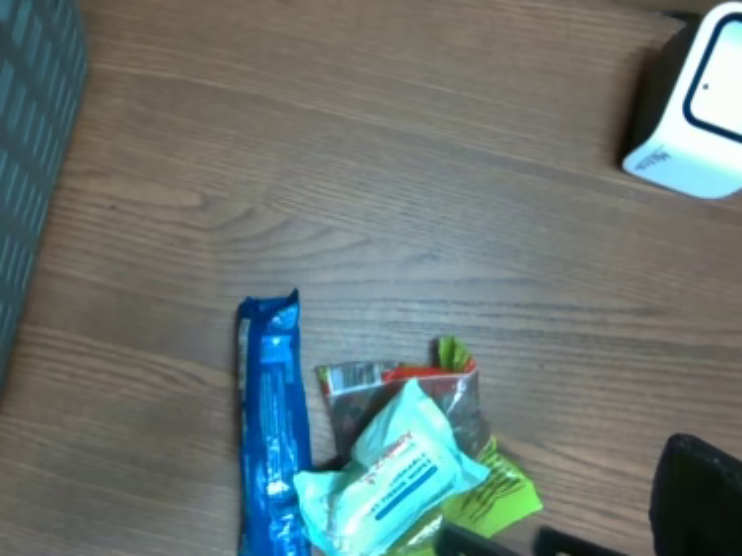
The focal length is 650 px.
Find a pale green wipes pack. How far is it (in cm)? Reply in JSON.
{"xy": [409, 469], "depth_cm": 39.8}
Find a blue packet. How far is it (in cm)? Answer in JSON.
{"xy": [272, 417], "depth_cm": 43.0}
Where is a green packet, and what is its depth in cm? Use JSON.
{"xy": [502, 501], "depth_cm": 45.8}
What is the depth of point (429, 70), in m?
0.530
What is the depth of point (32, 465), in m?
0.448
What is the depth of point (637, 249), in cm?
51.8
